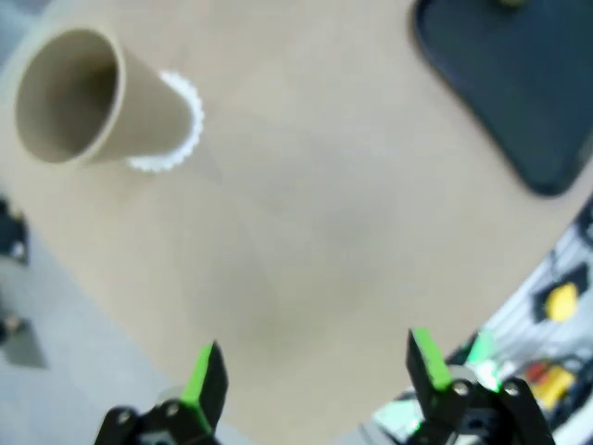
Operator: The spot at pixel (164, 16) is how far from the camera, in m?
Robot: The depth is 0.281 m.
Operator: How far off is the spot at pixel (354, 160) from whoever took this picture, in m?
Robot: It's 0.305 m away.
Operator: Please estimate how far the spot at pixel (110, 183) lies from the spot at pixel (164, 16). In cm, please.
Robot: 18.2 cm or so.
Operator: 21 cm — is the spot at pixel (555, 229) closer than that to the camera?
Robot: no
